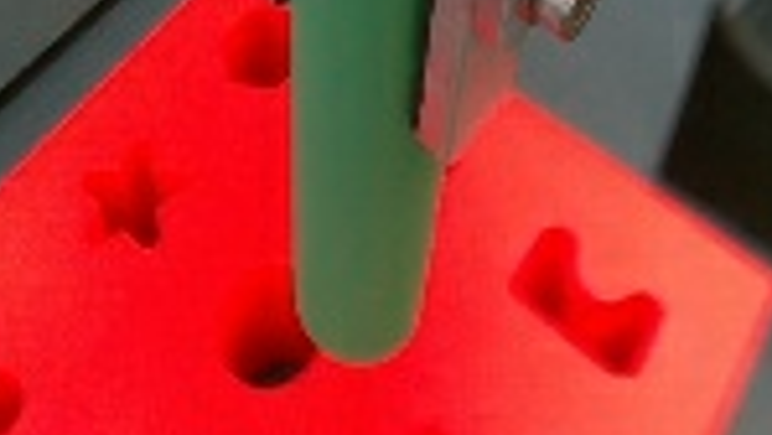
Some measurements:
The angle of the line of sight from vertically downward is 36°.
